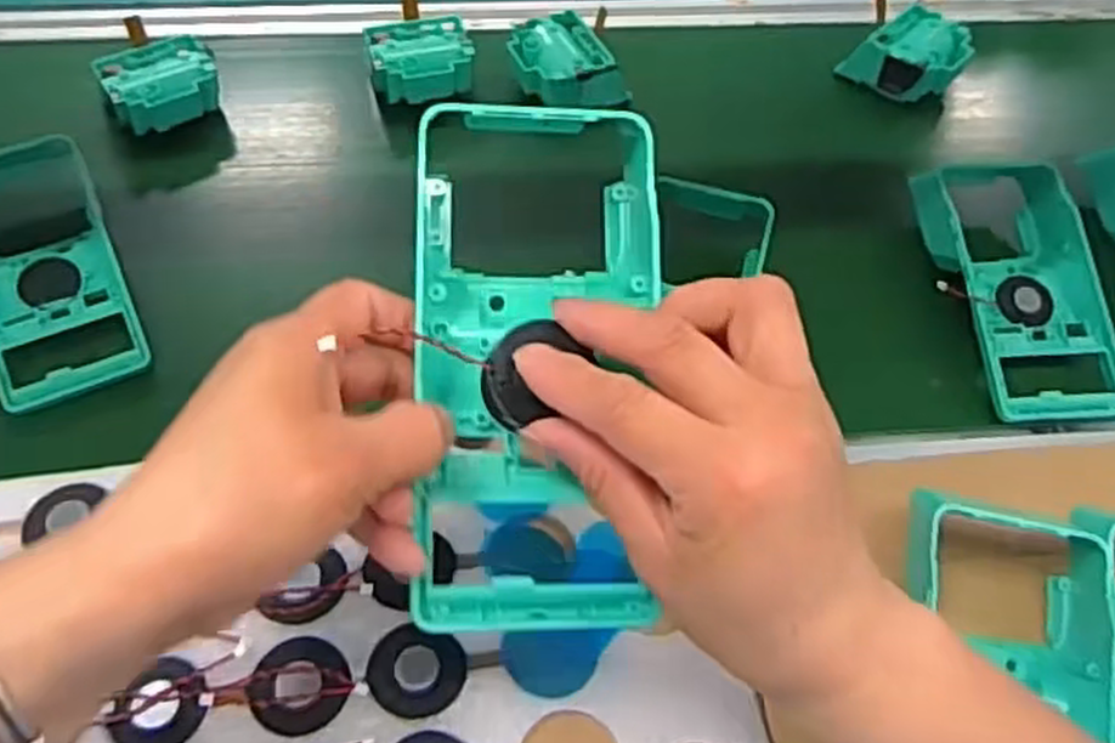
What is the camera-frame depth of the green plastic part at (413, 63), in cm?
73.6
